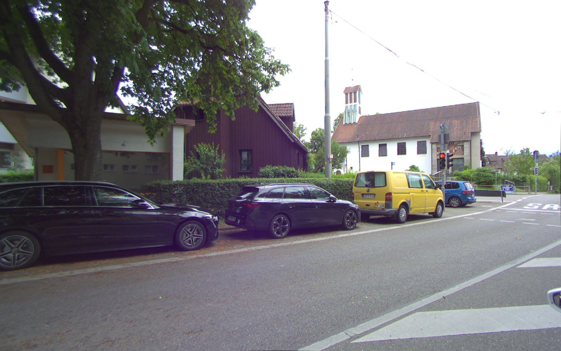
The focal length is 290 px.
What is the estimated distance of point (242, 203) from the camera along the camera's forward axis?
751 centimetres

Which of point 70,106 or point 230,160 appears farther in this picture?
point 230,160

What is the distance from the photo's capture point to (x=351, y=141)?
56.1 m

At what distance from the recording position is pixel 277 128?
17.7m

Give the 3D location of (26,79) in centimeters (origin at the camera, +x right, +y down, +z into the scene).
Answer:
(-624, -228, 700)

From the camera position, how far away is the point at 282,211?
8.01 metres

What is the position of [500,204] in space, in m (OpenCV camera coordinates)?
(13.27, 1.56, 17.54)

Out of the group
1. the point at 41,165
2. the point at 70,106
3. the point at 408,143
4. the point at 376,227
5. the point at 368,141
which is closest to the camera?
the point at 70,106

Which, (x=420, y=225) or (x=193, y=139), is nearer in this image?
(x=420, y=225)

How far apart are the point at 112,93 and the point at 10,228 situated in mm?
3454

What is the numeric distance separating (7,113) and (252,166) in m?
11.2

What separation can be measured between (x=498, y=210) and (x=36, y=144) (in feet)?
68.9

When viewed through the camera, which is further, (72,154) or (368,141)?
(368,141)

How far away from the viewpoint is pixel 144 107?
9.39m

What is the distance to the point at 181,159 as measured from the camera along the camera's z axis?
17099mm

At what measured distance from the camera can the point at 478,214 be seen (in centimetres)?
1291

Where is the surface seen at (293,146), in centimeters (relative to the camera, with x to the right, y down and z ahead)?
(72, -199, 1889)

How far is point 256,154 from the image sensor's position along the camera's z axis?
17.9 m

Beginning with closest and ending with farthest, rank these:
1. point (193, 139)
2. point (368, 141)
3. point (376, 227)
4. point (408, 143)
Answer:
point (376, 227) → point (193, 139) → point (408, 143) → point (368, 141)

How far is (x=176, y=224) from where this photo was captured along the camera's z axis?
6120 mm

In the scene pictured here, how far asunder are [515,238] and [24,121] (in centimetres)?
1660

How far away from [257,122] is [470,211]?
12.4m

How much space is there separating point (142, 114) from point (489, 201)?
21.1m
